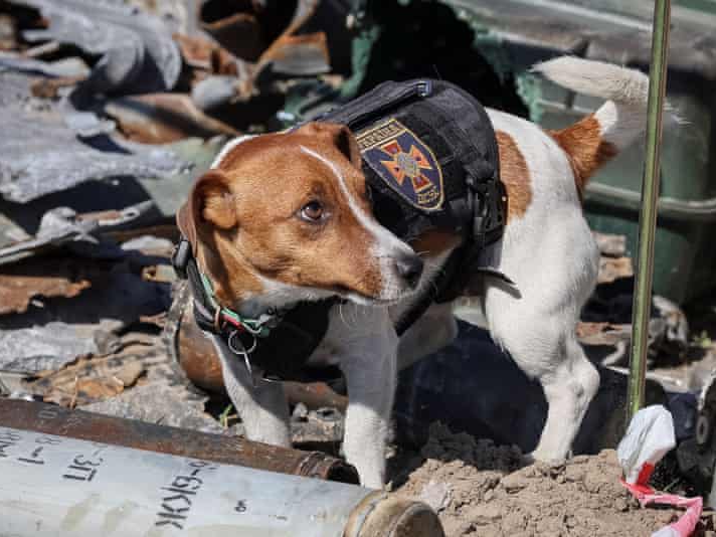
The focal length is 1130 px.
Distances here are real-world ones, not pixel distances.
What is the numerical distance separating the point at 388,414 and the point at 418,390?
74 centimetres

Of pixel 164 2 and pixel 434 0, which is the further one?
pixel 164 2

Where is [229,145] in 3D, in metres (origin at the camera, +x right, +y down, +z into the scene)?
(-0.37, -0.36, 3.26)

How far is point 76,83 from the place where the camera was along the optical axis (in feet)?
23.1

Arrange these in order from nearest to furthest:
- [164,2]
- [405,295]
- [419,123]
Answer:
[405,295]
[419,123]
[164,2]

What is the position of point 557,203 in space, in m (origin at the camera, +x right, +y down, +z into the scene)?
(0.63, -0.20, 3.53)

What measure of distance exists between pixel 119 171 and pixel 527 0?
2.28 metres

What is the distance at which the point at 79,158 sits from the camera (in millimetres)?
5603

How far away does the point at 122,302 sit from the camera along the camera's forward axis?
4988 millimetres

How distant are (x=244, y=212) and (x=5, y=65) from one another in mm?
4855

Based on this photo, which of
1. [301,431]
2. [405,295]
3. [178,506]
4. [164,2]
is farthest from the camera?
[164,2]

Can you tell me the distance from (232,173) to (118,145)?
3.41 m

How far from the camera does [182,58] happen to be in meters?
8.04

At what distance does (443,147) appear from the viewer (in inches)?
134

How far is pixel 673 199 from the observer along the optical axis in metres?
5.38

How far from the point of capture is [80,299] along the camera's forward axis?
495 centimetres

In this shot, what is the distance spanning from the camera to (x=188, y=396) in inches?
167

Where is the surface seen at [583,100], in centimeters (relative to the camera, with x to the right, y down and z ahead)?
(109, -81, 544)

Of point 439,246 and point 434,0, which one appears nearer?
point 439,246

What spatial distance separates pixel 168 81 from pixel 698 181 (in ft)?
12.5

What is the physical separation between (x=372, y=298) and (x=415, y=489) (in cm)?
90

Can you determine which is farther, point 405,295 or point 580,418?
point 580,418

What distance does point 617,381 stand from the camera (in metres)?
3.92
